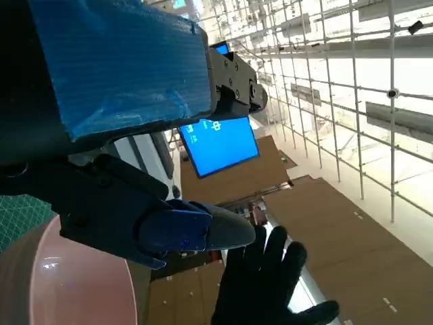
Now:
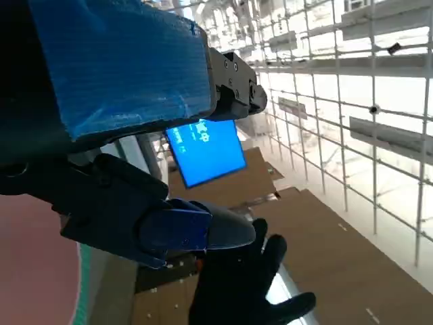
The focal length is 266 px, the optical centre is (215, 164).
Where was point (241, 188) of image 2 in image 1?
[254, 177]
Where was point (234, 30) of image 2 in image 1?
[245, 16]
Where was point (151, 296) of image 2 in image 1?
[166, 283]
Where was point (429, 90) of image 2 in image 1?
out of view
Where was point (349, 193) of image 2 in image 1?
[365, 181]
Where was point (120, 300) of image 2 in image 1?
[136, 287]
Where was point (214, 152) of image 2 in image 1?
[226, 141]
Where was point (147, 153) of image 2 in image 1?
[158, 143]
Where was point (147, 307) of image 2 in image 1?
[163, 295]
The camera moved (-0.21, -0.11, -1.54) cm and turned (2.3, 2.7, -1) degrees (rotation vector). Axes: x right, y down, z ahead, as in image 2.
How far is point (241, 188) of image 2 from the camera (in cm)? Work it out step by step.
Same point in image 1: (254, 177)
Lens distortion: small
With the camera's turn undone = (254, 177) rotated by (-2.3, -2.7, 1) degrees = (241, 188)
Shift in x = 241 − 241 = 0 px, too small to triangulate
Depth by eye ≈ 396.1 cm
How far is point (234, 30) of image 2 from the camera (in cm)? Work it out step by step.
Same point in image 1: (245, 16)
Lens distortion: small
With the camera's turn undone = (245, 16) rotated by (-2.3, -2.7, 1) degrees = (234, 31)
Shift in y = 31 − 30 = 1 px, too small to triangulate
Depth by eye ≈ 536.3 cm
